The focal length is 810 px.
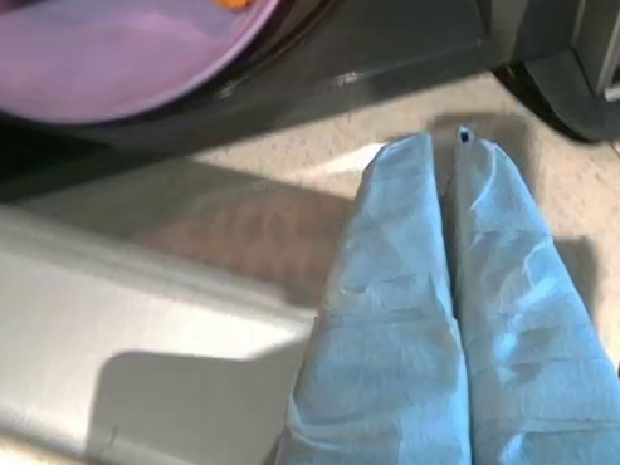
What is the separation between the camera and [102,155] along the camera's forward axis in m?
0.453

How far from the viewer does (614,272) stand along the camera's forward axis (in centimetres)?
39.2

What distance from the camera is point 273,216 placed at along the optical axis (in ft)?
1.414

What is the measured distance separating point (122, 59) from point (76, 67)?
0.077 ft

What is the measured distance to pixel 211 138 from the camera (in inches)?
17.10

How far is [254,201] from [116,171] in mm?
81

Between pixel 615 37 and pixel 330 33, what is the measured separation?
13.6cm

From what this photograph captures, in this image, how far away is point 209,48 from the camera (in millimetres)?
390

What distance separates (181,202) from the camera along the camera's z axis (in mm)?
442

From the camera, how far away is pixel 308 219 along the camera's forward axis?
1.399ft

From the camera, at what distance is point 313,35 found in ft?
1.307

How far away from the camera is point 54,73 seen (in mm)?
401

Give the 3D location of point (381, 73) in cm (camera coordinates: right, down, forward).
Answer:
(3.5, -7.8, 39.5)

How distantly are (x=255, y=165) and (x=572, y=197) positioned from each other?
0.167m

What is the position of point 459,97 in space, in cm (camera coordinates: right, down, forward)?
(7.9, -7.2, 42.7)

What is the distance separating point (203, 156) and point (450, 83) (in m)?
0.139

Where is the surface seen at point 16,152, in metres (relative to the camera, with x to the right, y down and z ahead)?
(-0.162, -0.045, 0.458)
